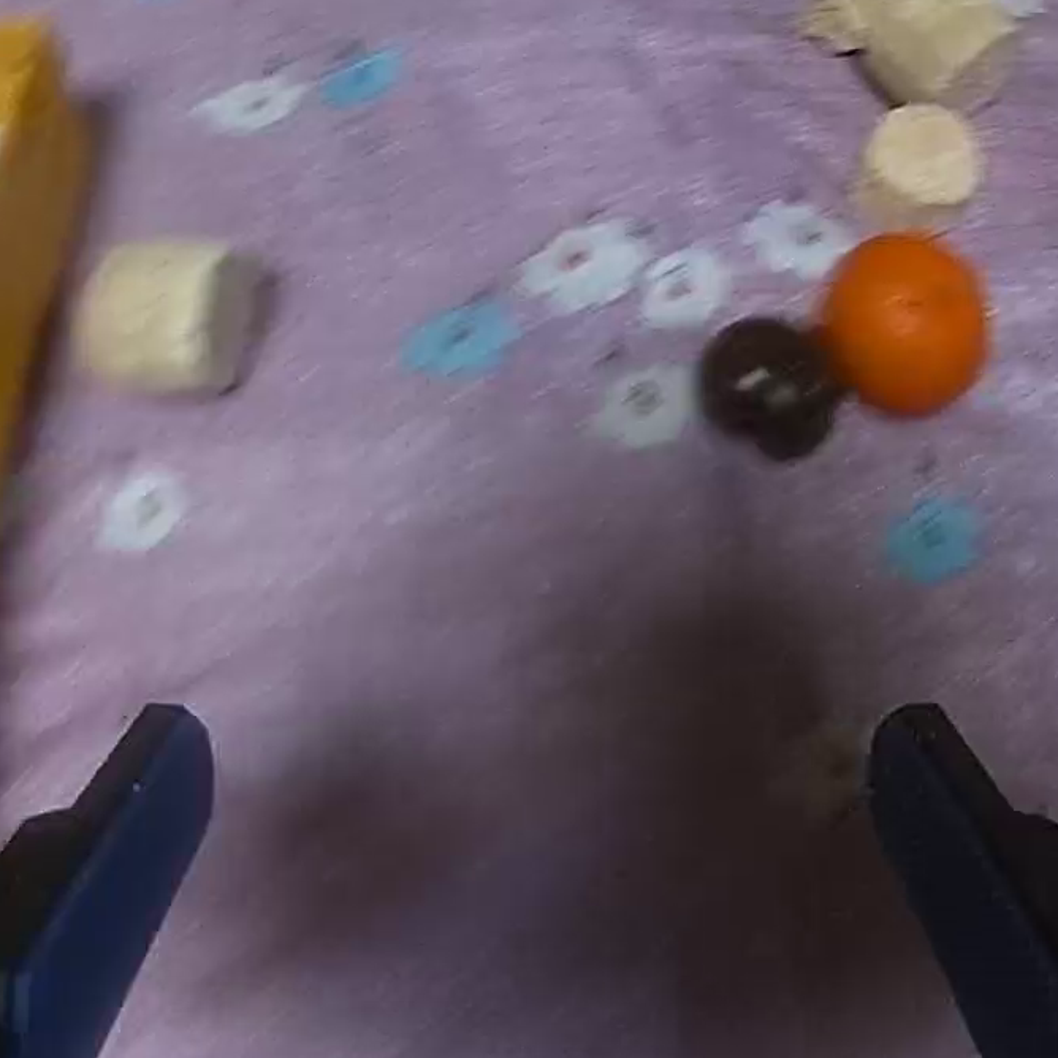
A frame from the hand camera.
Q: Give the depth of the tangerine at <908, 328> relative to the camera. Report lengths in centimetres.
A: Approximately 16.5 centimetres.
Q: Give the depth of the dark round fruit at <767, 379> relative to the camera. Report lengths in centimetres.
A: Approximately 16.9 centimetres.
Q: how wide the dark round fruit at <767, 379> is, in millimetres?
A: Approximately 27 millimetres.
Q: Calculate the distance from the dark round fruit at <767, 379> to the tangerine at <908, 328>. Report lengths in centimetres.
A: Approximately 2.8 centimetres.
